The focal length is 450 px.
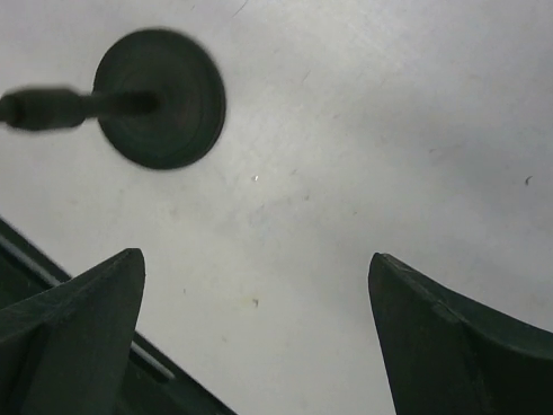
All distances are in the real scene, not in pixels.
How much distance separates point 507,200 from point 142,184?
0.281 m

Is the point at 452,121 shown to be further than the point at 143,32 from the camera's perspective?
No

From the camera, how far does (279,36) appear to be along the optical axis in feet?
1.031

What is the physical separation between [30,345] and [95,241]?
0.351m

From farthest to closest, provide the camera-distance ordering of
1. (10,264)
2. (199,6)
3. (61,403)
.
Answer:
(10,264), (199,6), (61,403)

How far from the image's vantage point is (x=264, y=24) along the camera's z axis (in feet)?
1.032

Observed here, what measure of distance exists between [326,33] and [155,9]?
0.431ft

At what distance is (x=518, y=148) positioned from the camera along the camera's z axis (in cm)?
29.6

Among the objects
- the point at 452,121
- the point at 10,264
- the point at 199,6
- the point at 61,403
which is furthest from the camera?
the point at 10,264

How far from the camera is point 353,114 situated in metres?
0.316

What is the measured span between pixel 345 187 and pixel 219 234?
4.38 inches

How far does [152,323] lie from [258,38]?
26.7 cm

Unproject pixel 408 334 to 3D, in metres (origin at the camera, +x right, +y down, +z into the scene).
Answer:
(0.032, 0.031, 0.109)

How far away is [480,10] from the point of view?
11.03 inches

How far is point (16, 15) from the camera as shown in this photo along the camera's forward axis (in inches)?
14.19

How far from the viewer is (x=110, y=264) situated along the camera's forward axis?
0.394 feet

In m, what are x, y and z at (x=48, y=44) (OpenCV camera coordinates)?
(-0.190, -0.136, 0.360)

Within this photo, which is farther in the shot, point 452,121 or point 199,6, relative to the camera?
point 199,6

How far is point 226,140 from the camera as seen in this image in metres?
0.344

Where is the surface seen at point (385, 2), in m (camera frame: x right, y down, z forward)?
(0.072, -0.135, 0.292)

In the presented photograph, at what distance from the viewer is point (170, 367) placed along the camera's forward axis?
1.387 feet

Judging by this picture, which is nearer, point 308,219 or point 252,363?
point 308,219

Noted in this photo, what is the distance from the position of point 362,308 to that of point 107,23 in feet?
0.992
